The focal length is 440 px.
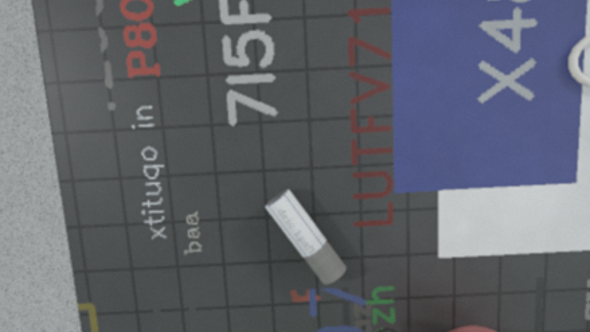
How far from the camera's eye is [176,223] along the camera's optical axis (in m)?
0.22

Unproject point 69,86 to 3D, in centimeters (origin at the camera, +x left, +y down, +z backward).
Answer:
(11.0, -3.8, -21.5)

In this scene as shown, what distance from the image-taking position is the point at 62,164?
0.723 ft

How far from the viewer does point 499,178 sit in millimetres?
220

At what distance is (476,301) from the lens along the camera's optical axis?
0.23 meters

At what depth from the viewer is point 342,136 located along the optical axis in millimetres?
218

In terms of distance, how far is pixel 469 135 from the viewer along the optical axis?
0.713ft

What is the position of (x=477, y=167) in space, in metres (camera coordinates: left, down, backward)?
(-0.092, 0.001, -0.220)

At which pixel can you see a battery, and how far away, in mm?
(305, 237), 210 mm

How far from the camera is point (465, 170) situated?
0.22 metres

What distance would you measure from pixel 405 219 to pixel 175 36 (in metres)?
0.14

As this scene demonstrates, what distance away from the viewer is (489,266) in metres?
0.23
